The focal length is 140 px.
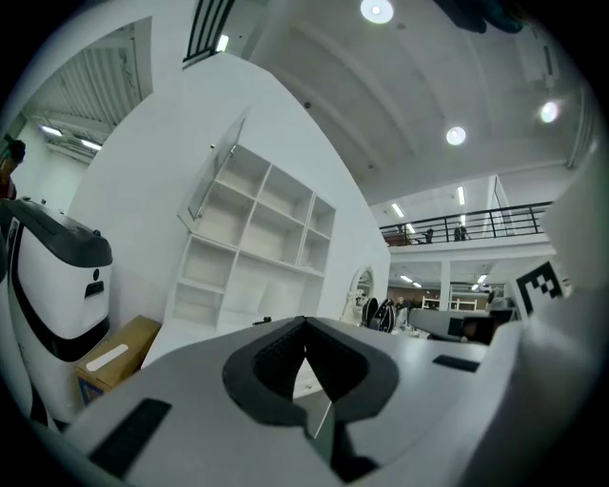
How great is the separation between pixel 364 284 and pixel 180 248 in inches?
86.97

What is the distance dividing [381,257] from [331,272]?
52.05 inches

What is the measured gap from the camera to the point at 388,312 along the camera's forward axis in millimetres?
1395

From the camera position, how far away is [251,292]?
107.6 cm

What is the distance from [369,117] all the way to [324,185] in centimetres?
433.0

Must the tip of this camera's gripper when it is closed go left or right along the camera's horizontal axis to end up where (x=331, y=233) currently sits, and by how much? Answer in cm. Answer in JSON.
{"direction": "right", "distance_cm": 24.6}

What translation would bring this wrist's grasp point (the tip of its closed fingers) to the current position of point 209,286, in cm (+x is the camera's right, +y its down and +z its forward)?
(-54.2, 18.7, 60.7)

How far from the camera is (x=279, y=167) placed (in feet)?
3.260

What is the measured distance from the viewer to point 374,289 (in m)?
2.107

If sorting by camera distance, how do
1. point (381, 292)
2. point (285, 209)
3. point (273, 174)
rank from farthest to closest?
point (381, 292) > point (285, 209) > point (273, 174)

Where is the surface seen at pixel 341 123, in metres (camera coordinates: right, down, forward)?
(1.252, -4.077, 3.883)

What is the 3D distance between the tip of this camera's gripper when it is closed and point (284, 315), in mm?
1273

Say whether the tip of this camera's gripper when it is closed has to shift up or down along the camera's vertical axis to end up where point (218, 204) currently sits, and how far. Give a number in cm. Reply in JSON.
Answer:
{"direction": "up", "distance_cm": 35.7}

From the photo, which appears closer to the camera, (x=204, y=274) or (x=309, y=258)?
(x=204, y=274)

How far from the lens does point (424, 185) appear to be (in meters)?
4.026

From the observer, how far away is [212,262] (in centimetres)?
92.5

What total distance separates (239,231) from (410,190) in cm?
581.5

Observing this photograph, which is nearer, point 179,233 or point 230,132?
point 230,132

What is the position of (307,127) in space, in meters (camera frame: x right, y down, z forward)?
(0.055, -1.560, 1.606)

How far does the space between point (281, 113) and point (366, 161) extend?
4.671 meters

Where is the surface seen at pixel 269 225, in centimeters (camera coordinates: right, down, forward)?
(-29.0, -16.1, 120.2)

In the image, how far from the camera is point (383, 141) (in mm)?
3996

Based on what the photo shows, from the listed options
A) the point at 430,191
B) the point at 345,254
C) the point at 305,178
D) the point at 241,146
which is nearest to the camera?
the point at 241,146

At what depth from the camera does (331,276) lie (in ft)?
5.189

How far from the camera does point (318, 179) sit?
5.242 feet

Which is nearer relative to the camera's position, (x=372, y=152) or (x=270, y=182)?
(x=270, y=182)

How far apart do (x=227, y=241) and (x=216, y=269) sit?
224mm
